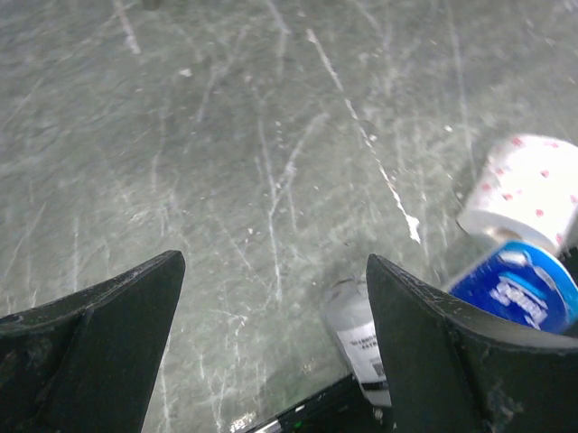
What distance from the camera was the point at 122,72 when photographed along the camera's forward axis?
0.444 metres

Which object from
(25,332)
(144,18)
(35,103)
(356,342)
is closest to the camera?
(25,332)

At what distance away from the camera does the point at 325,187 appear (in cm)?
45.7

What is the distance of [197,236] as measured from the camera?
0.429 m

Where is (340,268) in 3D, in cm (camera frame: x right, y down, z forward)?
(6.5, 6.2, 44.5)

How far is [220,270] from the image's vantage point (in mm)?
427

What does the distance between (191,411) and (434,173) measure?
426mm

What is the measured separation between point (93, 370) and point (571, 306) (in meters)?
0.450

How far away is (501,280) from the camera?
37.5 centimetres

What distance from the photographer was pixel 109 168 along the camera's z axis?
1.400 ft

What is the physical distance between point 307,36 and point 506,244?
0.369 metres

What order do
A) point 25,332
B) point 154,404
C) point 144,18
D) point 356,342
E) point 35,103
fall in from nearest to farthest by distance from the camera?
point 25,332 < point 356,342 < point 154,404 < point 35,103 < point 144,18

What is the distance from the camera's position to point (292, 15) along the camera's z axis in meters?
0.483

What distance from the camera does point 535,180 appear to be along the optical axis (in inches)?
15.22

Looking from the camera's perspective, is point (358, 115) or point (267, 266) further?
point (358, 115)

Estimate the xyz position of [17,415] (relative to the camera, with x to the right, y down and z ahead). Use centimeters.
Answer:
(-4.9, 3.6, 6.4)

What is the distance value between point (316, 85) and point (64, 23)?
0.330 meters

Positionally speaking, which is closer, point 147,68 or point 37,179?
point 37,179

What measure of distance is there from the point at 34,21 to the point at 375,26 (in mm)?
445

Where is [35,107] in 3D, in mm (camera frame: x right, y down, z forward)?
(-307, -135, 425)

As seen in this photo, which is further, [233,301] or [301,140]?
[301,140]

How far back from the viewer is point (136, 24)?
45.4 centimetres

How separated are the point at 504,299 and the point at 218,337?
317 millimetres
